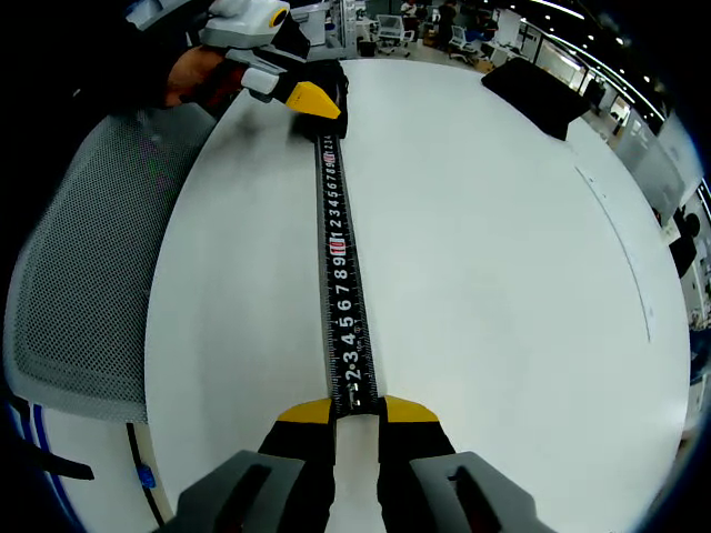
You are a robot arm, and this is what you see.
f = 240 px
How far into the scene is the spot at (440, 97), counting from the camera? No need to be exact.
27cm from the camera.
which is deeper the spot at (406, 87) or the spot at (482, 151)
The spot at (406, 87).
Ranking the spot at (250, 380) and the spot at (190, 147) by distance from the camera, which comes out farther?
Probably the spot at (190, 147).
